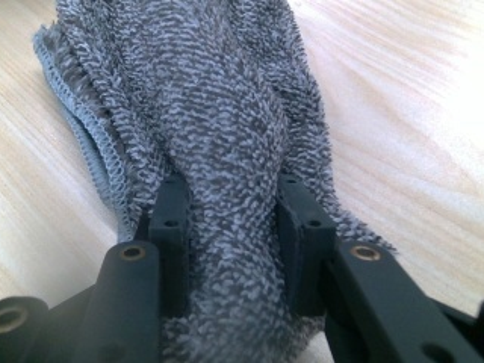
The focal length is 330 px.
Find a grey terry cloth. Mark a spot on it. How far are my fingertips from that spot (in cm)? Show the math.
Where the fingertips would meet: at (225, 200), depth ≈ 11.2 cm
Grey terry cloth: at (180, 79), depth ≈ 10.1 cm
Forward = object depth − fingertip depth = 10.1 − 11.2 = -1.1 cm
Right of the fingertips ≈ -1.4 cm
Down from the fingertips ≈ -3.8 cm
Straight-line distance = √(forward² + right² + down²) = √((-1.1)² + (-1.4)² + (-3.8)²) = 4.2 cm
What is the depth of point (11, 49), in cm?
15.6
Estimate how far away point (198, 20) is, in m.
0.117
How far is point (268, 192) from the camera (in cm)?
8.9
